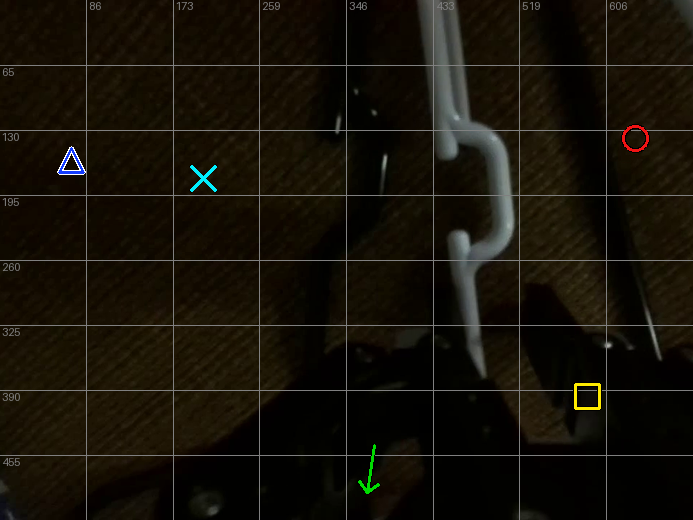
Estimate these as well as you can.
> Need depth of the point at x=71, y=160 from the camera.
18.5 centimeters
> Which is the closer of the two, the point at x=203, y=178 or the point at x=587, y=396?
The point at x=587, y=396
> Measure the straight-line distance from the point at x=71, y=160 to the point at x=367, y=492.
15.1 centimeters
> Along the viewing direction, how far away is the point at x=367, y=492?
18.7 centimeters
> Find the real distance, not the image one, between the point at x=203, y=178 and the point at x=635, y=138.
13.8 centimeters
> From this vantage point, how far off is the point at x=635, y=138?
15.6 centimeters
